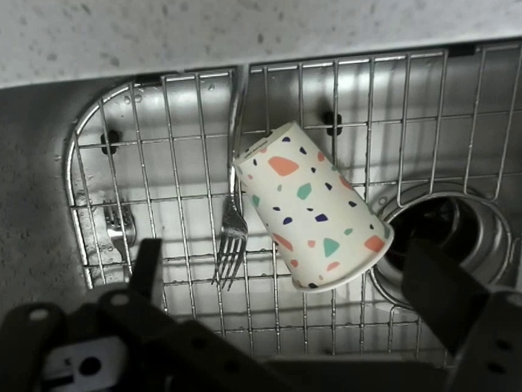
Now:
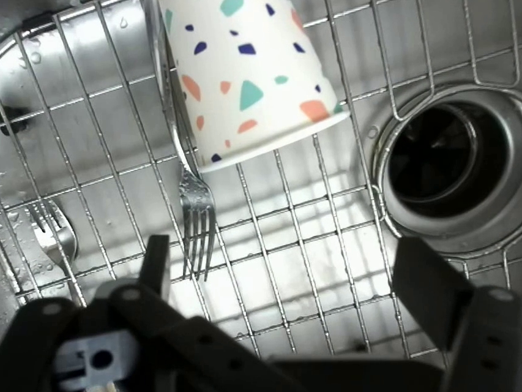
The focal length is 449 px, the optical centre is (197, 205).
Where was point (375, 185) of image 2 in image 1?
hidden
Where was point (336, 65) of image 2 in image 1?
[364, 154]
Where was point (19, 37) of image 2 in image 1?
[132, 85]
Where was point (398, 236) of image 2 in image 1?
[377, 286]
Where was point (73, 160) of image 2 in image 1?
[149, 180]
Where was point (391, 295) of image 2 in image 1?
[360, 325]
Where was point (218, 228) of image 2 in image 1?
[246, 252]
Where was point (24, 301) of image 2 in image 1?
[87, 271]
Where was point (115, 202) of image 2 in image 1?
[172, 213]
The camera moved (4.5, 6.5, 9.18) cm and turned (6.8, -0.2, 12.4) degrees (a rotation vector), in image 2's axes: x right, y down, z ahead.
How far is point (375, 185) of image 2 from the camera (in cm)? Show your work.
Match in image 1: hidden, so can't triangulate
Depth by eye ≈ 31.7 cm
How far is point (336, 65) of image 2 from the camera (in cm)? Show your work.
Match in image 1: (364, 154)
Lens distortion: small
Without the rotation = (364, 154) rotated by (-6.8, 0.2, -12.4) degrees = (355, 173)
Shift in y = 173 - 65 = 108 px
Pixels from centre = 173 - 205 = -32 px
Depth = (focal length · move down - pixels from centre · move ahead) / shift = (449 · 6.5 - (-32) · 9.18) / 108 = (2918.5 - (-293.76)) / 108 = 3212.26 / 108 = 29.7 cm
